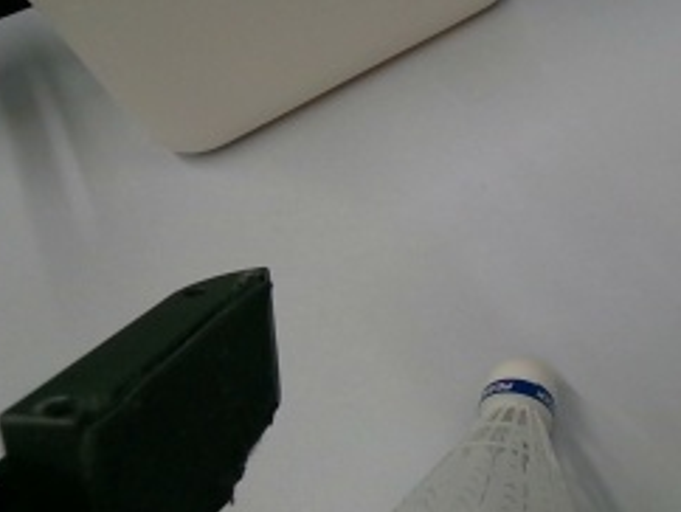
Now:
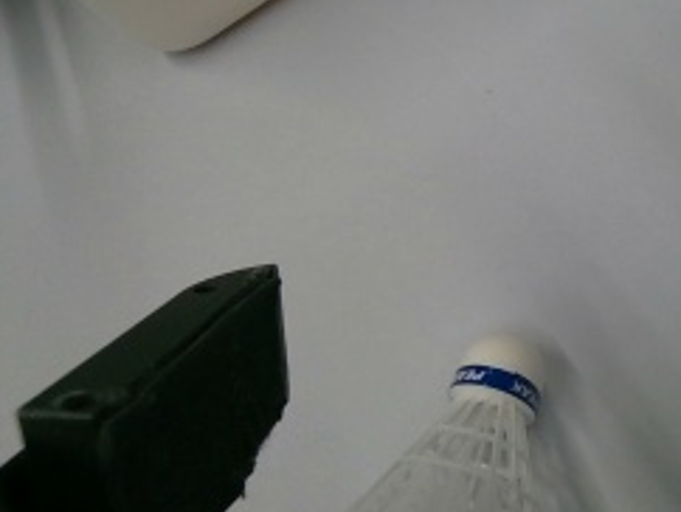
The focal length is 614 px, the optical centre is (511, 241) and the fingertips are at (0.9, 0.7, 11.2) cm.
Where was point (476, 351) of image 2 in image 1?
[501, 370]
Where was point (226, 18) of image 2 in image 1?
[244, 126]
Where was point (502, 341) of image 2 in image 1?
[522, 361]
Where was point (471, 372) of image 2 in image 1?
[500, 385]
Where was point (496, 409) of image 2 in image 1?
[525, 412]
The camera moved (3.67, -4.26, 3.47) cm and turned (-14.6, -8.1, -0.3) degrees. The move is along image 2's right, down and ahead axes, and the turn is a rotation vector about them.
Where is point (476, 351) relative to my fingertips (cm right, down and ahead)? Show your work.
Match in image 1: (501, 370)
Lens distortion: small
Without the rotation = (501, 370) rotated by (14.6, 8.1, 0.3) degrees = (588, 212)
Shift in y = 212 - 351 = -139 px
Pixels from centre = 212 - 241 = -29 px
Depth = (focal length * move down - pixels from centre * move ahead) / shift = (614 * (-4.26) - (-29) * 3.47) / (-139) = (-2615.64 - (-100.63)) / (-139) = -2515.01 / (-139) = 18.1 cm
Right of the camera = (x - centre x) * depth / focal length = (476 - 511) * 18.1 / 614 = -1.0 cm
Down from the camera = (y - centre y) * depth / focal length = (351 - 241) * 18.1 / 614 = 3.2 cm
From the fingertips = (right, down, depth) - fingertips = (-1.0, 3.2, 18.1) - (0.9, 0.7, 11.2) = (-1.9, 2.5, 6.9) cm
Between the fingers? no
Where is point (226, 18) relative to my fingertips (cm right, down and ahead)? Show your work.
Match in image 1: (244, 126)
Lens distortion: small
Without the rotation = (244, 126) rotated by (14.6, 8.1, 0.3) degrees = (326, -39)
Shift in x = 326 - 226 = 100 px
Pixels from centre = 326 - 511 = -185 px
Depth = (focal length * move right - pixels from centre * move ahead) / shift = (614 * 3.67 - (-185) * 3.47) / 100 = (2253.38 - (-641.95)) / 100 = 2895.33 / 100 = 29.0 cm
Right of the camera = (x - centre x) * depth / focal length = (226 - 511) * 29.0 / 614 = -13.5 cm
Down from the camera = (y - centre y) * depth / focal length = (18 - 241) * 29.0 / 614 = -10.5 cm
From the fingertips = (right, down, depth) - fingertips = (-13.5, -10.5, 29.0) - (0.9, 0.7, 11.2) = (-14.4, -11.2, 17.8) cm
Between the fingers? no
